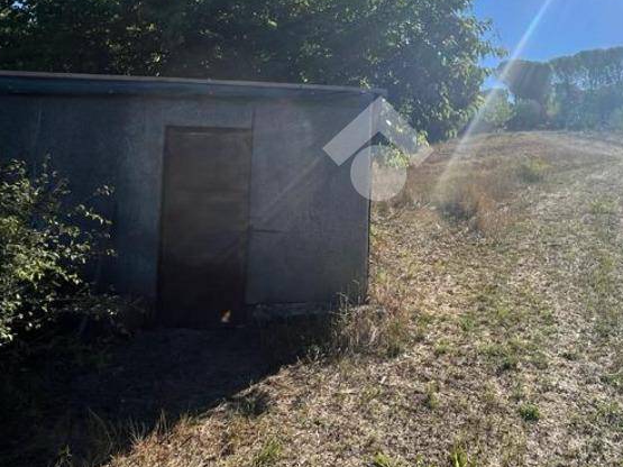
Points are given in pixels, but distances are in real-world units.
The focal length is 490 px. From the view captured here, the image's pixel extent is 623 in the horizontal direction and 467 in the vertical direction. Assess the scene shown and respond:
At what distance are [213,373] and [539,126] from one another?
42.6 m

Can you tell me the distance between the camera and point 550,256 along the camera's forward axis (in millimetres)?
7021

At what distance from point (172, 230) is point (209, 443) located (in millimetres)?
2221

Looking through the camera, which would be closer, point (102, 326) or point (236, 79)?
point (102, 326)

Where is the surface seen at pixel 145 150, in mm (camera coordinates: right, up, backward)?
(-1580, 867, -4975)

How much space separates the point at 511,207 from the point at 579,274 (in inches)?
170

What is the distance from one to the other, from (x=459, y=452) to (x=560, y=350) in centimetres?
185

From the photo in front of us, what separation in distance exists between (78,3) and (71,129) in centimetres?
305

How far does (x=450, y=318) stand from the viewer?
17.4 ft

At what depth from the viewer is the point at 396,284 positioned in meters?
6.06

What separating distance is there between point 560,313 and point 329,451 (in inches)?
125

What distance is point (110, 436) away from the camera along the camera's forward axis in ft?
11.8

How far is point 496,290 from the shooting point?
19.7 feet

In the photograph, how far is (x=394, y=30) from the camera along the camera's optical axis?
675 cm

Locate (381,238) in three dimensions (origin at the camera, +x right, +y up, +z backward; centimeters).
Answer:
(125, -1, -833)

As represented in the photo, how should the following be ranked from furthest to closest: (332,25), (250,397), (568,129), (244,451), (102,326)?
(568,129)
(332,25)
(102,326)
(250,397)
(244,451)

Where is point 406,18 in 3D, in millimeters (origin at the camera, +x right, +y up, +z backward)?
(1456, 3266, -6768)

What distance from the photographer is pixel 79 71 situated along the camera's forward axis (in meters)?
7.77

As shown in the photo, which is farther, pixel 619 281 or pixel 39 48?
pixel 39 48

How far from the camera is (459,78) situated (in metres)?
7.15

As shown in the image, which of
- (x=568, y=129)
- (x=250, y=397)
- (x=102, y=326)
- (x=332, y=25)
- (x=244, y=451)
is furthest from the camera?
(x=568, y=129)

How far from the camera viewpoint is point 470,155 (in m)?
19.7

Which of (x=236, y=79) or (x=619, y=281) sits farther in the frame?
(x=236, y=79)
